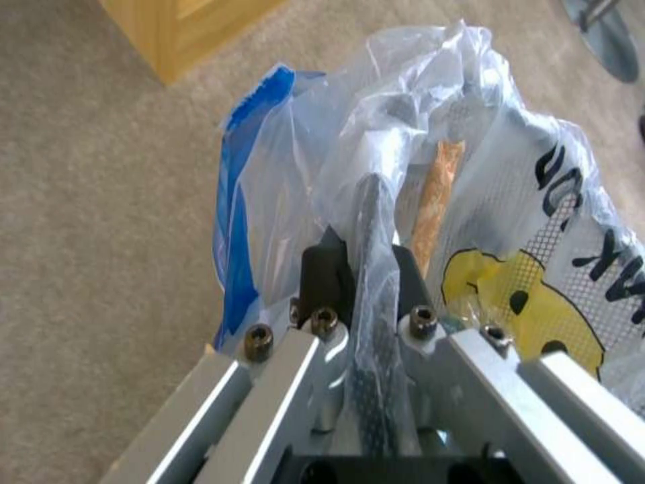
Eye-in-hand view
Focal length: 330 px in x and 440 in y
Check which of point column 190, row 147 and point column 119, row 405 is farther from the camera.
point column 190, row 147

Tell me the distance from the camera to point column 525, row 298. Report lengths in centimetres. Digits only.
22.0

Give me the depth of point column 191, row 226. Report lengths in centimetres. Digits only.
43.2

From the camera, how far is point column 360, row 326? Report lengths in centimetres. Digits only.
9.7

